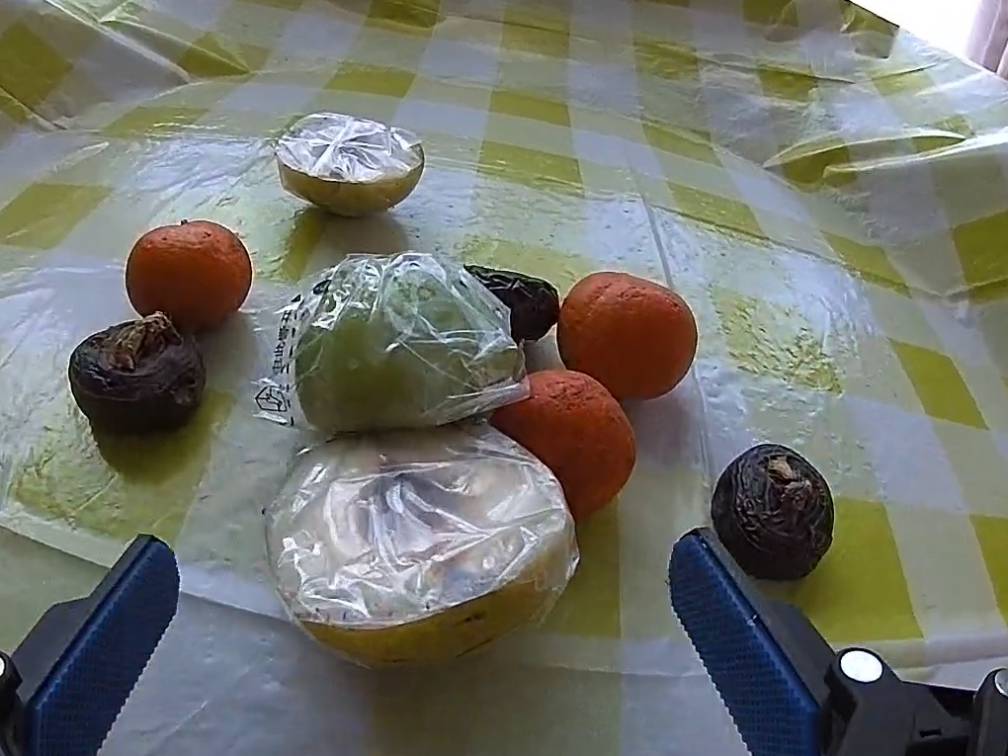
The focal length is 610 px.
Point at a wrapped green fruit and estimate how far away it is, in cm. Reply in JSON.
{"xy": [404, 348], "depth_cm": 13.7}
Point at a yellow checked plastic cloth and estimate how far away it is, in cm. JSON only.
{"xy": [621, 752], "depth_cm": 11.4}
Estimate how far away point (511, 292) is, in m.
0.186
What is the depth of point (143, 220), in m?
0.243
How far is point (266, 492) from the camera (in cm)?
15.6
